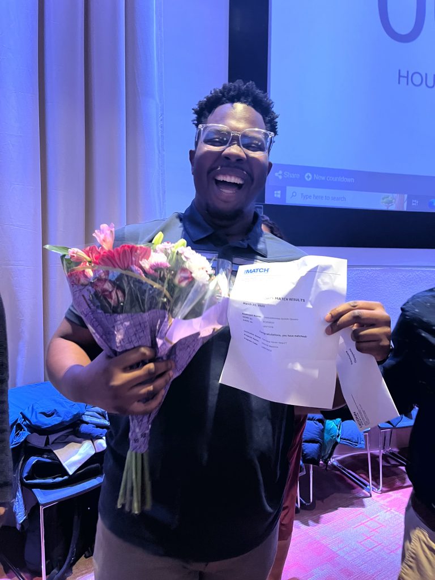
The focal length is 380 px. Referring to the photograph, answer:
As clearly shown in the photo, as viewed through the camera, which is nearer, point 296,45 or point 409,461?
point 409,461

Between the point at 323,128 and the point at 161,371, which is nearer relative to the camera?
the point at 161,371

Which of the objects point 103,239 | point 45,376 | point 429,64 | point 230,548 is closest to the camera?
point 103,239

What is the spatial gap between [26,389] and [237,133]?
60.8 inches

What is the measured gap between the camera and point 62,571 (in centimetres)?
160

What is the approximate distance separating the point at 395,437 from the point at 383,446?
122mm

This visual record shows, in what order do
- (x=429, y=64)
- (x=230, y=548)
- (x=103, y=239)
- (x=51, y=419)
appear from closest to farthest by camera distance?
(x=103, y=239) → (x=230, y=548) → (x=51, y=419) → (x=429, y=64)

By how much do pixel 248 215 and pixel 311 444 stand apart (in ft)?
5.06

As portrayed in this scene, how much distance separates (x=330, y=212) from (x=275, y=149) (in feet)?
1.69

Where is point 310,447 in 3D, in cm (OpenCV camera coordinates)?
(50, 85, 204)

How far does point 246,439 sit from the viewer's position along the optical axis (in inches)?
31.9

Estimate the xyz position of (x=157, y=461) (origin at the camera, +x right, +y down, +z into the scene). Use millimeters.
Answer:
(-126, 358, 789)

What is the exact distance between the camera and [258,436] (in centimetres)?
82

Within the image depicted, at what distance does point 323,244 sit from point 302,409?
1.62 meters

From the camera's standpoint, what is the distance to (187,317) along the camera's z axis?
644mm

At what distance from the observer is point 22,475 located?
1473mm

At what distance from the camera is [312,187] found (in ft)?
7.56

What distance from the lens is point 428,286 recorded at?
2.63 meters

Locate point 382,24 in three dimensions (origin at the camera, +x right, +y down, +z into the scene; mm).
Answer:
(987, -1586, 2258)

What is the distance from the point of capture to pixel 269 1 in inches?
81.0

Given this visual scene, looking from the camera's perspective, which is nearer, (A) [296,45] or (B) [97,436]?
(B) [97,436]

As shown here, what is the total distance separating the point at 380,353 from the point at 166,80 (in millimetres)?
1944

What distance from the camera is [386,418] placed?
2.37ft
